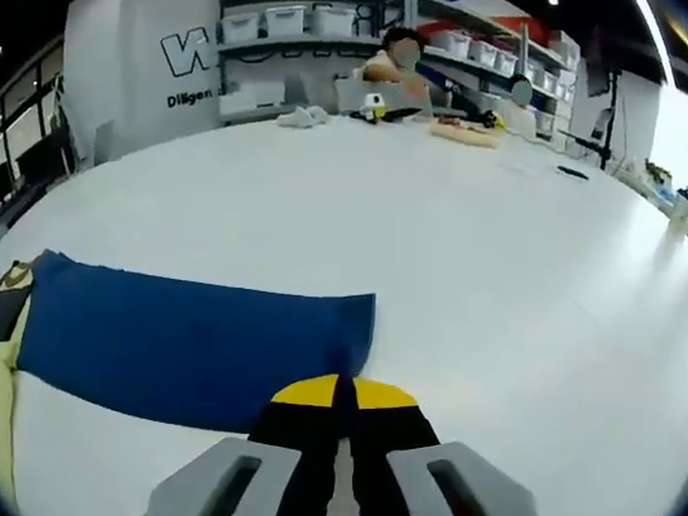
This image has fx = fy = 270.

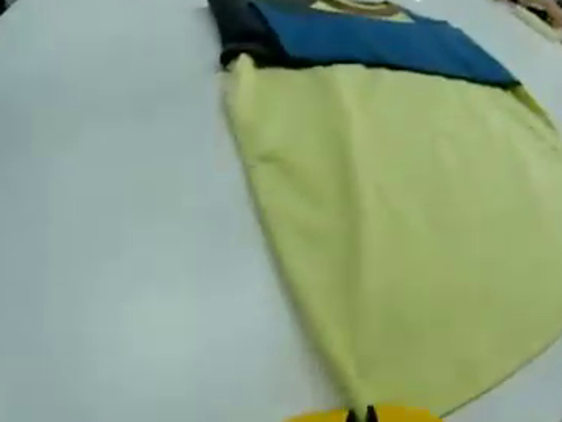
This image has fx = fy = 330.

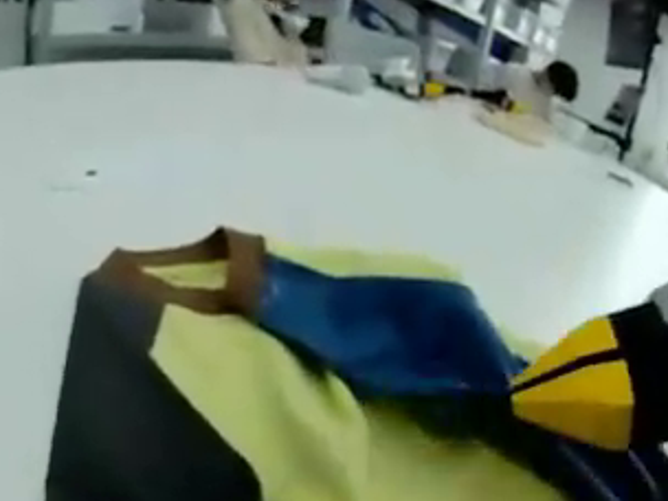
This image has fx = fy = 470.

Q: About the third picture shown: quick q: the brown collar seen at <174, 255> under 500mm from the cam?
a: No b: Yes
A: b
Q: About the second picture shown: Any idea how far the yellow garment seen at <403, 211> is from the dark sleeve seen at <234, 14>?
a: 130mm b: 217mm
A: b
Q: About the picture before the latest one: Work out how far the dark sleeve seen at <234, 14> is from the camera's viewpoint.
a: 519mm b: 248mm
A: b
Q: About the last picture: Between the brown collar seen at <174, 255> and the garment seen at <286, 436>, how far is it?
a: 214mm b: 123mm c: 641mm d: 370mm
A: b
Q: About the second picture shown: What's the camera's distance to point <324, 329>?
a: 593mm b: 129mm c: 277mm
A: b
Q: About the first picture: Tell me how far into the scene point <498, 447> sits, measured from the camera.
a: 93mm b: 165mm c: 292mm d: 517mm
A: a
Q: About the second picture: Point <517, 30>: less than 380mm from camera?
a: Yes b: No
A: b
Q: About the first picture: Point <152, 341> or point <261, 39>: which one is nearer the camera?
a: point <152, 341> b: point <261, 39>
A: a
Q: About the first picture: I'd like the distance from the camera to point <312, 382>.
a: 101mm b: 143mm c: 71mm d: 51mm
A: a
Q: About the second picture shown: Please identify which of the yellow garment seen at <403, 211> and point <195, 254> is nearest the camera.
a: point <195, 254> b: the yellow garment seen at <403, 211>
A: a
